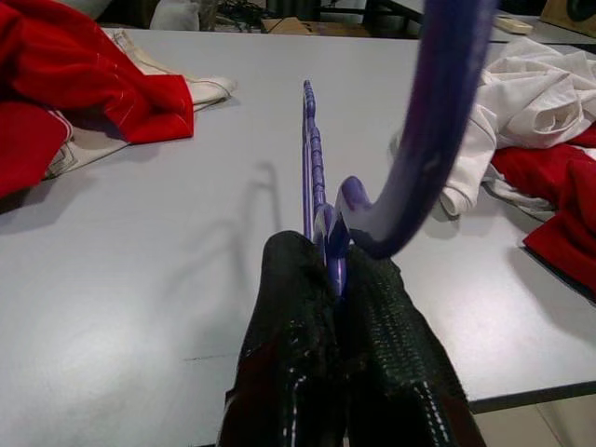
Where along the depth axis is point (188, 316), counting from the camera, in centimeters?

Depth: 20.7 centimeters.

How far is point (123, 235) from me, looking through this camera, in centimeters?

25.1 centimeters.

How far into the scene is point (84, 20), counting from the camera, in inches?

Depth: 13.3 inches.

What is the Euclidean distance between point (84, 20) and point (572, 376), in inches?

About 17.5 inches apart.

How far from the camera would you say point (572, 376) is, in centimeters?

Somewhere near 20.0 centimeters.

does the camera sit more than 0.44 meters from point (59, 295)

no

